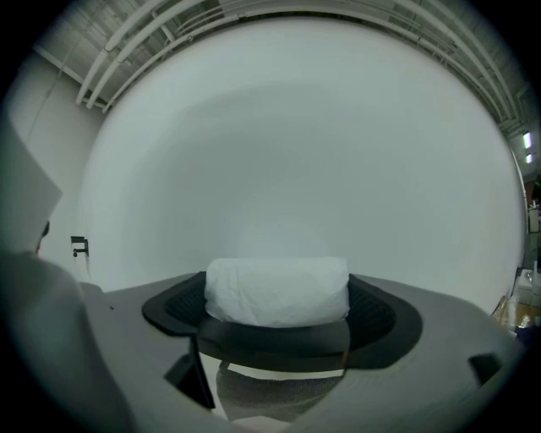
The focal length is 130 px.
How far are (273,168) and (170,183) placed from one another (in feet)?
0.673

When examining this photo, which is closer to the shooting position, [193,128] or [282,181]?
[282,181]

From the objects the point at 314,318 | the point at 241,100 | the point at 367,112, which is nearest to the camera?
the point at 314,318

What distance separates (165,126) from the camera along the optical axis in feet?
0.817

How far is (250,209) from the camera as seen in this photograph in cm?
17.9

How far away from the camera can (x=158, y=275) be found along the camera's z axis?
0.191 metres

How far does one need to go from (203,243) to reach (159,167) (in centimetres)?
21.6

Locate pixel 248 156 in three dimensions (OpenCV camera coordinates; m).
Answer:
(-0.037, -0.090, 0.192)

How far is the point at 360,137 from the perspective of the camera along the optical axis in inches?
6.77

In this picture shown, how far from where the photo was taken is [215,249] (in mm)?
179

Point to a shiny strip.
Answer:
[279, 373]

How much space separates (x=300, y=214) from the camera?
16.9 cm

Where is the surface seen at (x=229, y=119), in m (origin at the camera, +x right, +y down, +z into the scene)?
(-0.082, -0.182, 0.211)

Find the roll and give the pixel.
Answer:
(278, 292)

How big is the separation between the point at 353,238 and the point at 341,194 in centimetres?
6.3

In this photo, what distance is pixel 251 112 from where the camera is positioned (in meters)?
0.207

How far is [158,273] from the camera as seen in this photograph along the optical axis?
0.629ft

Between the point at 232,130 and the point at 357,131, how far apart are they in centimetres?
22.3
